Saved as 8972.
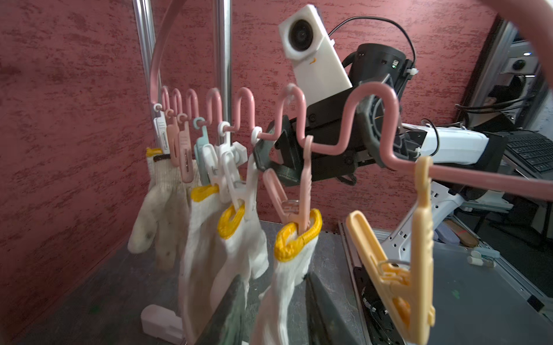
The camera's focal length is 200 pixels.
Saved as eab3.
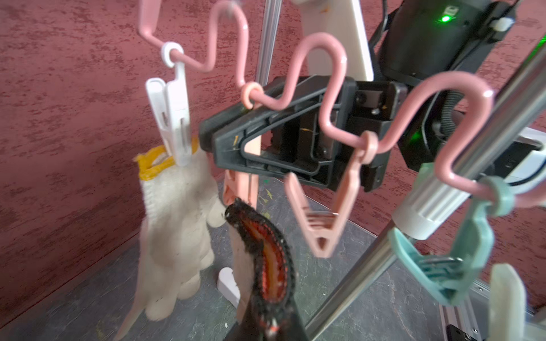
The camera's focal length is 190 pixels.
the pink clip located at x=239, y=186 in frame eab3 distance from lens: 11 centimetres
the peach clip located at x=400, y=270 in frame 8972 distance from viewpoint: 9 centimetres
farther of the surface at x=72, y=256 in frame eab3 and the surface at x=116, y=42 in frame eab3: The surface at x=72, y=256 in frame eab3
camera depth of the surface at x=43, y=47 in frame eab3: 23 centimetres
